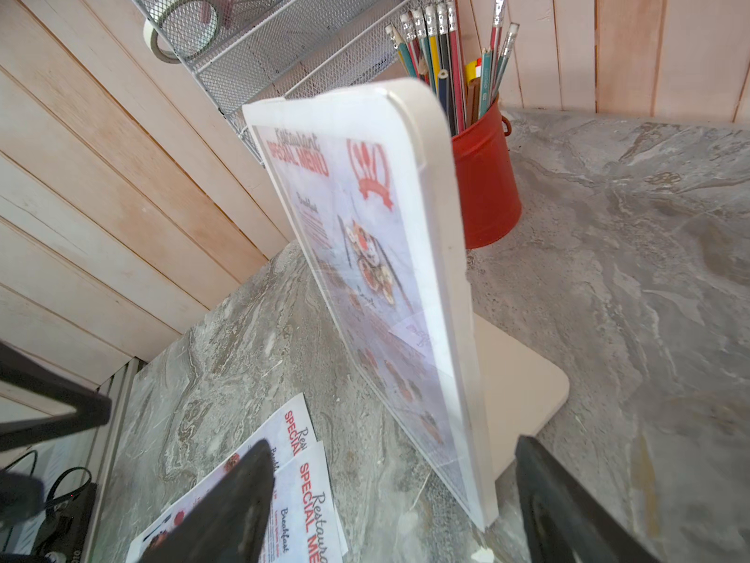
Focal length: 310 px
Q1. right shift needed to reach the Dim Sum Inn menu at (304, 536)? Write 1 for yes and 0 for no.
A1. 0

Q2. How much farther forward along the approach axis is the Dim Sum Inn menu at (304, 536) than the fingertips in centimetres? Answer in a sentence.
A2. Looking down the gripper's axis, the fingertips are behind the Dim Sum Inn menu at (304, 536) by 6.6 cm.

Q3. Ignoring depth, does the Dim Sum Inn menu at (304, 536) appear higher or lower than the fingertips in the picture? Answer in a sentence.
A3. In the picture, the Dim Sum Inn menu at (304, 536) appears lower than the fingertips.

